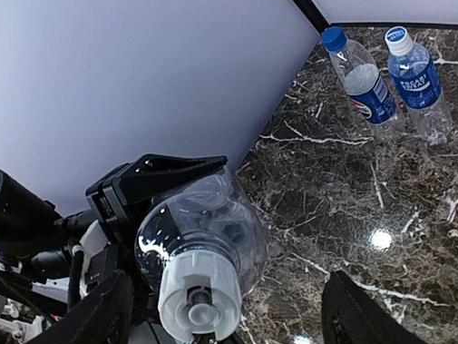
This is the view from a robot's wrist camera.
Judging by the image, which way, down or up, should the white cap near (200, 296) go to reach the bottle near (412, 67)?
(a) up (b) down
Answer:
a
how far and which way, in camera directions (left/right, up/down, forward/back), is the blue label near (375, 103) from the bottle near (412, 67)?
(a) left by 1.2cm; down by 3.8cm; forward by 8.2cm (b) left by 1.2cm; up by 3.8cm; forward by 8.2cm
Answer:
a
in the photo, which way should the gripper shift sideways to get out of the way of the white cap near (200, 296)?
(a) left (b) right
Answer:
b
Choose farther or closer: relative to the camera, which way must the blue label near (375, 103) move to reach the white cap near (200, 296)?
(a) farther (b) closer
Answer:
b
